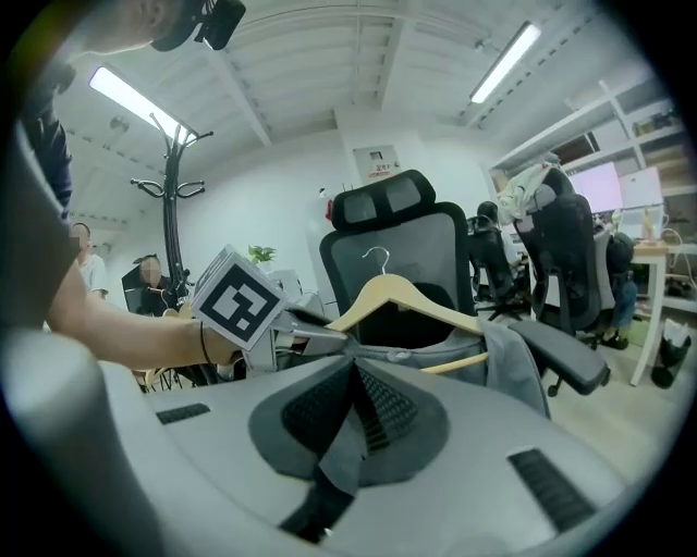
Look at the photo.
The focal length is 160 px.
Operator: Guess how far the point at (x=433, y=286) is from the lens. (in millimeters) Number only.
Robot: 470
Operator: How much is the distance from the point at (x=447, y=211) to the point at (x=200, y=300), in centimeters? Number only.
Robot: 59.7
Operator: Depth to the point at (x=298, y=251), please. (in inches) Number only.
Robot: 69.0
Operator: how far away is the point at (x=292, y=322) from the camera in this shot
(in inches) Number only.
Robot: 6.9
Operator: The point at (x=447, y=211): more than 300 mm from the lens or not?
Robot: yes
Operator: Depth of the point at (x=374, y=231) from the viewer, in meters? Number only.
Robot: 0.576
